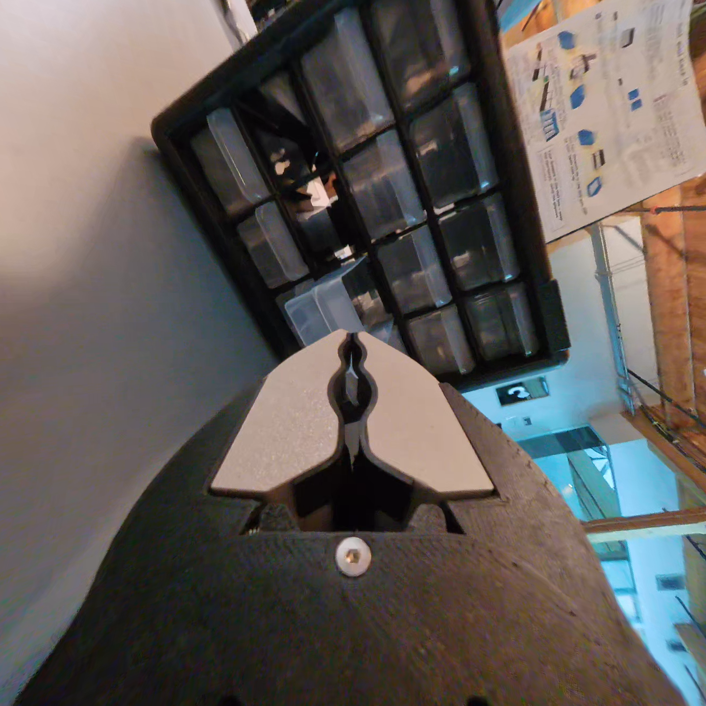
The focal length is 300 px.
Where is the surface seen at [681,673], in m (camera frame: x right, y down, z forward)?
(5.090, 4.971, 4.594)

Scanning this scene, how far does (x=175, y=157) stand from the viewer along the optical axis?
0.20m

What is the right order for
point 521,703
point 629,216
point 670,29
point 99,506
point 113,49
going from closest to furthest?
point 521,703 < point 99,506 < point 113,49 < point 670,29 < point 629,216

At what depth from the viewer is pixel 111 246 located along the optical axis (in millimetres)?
154

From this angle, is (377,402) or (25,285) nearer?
(377,402)

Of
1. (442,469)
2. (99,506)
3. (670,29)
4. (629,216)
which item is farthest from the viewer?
(629,216)

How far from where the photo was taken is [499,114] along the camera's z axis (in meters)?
0.16

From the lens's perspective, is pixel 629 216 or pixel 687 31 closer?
pixel 687 31

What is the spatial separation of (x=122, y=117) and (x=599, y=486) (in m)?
6.69

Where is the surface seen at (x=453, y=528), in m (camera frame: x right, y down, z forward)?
(0.020, 0.035, 0.059)

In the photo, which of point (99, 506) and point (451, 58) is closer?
point (99, 506)

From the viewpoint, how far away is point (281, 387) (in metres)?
0.09

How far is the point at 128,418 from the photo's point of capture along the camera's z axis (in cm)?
13.5

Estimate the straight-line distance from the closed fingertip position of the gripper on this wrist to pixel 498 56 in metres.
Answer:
0.16

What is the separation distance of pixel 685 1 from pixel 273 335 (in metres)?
0.73

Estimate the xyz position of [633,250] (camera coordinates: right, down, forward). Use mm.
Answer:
(3719, -1352, 3924)

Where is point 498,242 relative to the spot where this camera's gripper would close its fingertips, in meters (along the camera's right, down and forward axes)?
(0.093, -0.062, 0.045)

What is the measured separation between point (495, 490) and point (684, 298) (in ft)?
17.34

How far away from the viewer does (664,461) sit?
4.03 metres

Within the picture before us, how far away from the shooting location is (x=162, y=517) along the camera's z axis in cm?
5.9

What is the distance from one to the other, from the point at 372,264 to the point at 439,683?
0.21m

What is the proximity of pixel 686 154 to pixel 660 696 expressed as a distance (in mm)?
729

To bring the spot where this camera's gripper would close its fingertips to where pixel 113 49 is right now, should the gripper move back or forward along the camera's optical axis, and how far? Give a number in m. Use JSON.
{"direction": "forward", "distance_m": 0.056}

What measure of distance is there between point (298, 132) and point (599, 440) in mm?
6266

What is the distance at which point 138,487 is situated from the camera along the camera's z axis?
130 mm

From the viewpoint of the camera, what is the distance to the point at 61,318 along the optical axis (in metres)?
0.12

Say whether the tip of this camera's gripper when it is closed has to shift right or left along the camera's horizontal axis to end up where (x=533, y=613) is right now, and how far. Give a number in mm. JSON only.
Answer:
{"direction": "right", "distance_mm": 27}
